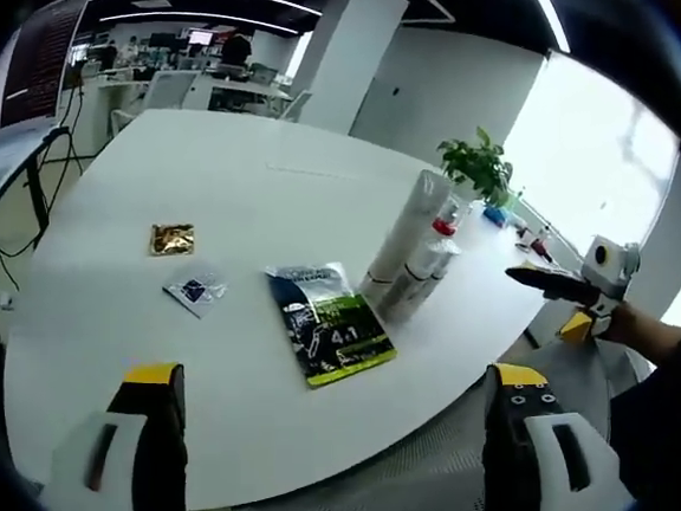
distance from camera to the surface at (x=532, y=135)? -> 172.4 centimeters.
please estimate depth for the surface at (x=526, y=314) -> 49.9 centimeters.
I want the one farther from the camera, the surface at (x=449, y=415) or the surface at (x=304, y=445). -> The surface at (x=449, y=415).
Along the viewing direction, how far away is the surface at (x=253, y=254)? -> 32.4 centimeters.
